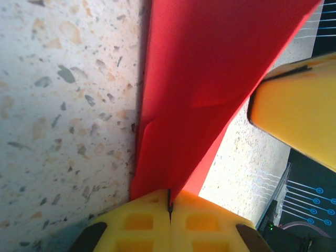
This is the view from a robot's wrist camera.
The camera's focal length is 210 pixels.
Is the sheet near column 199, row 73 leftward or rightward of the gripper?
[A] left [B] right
B

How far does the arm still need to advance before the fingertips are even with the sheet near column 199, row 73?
0.8 centimeters

